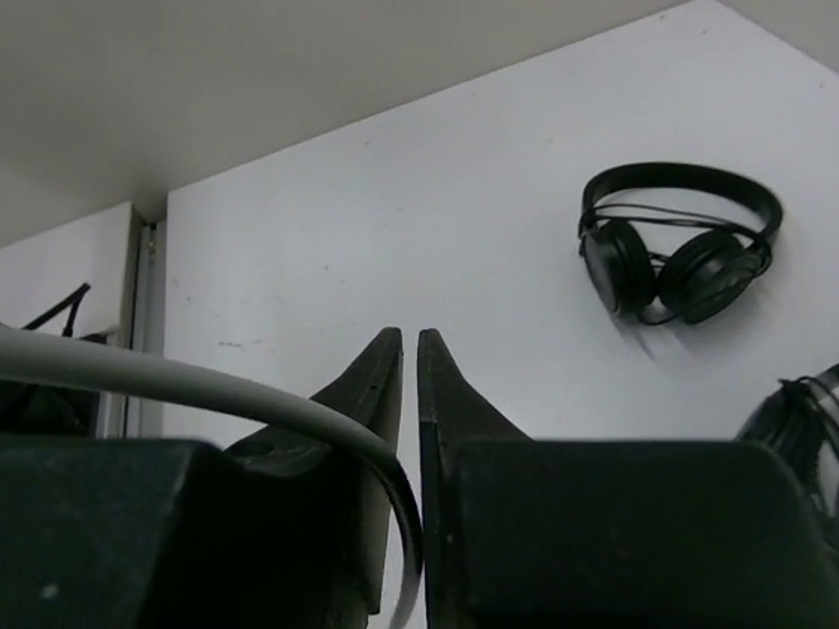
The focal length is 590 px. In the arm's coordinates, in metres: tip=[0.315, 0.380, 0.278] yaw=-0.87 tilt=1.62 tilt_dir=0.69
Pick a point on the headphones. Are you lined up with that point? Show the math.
Headphones: at (708, 272)
Going straight down, the gripper lands at: (515, 602)
Offset right in the image ≈ 0.151 m
Offset up in the image ≈ 0.172 m
Image right, in the arm's axes = (cos(yaw), sin(yaw)) = (cos(-0.87), sin(-0.87)) = (0.645, -0.764)
Image up, in the arm's axes = (-sin(yaw), cos(yaw)) = (0.764, 0.645)
Move = offset right * image right + offset up * image up = 0.151 * (0.645, -0.764) + 0.172 * (0.764, 0.645) = (0.229, -0.004) m
New position = tip + move = (0.315, 0.380) + (0.229, -0.004) = (0.544, 0.376) m
Length of the move = sqrt(0.229^2 + (-0.004)^2) = 0.229 m
Lined up (within 0.02 m)? 0.229 >= 0.02, so no
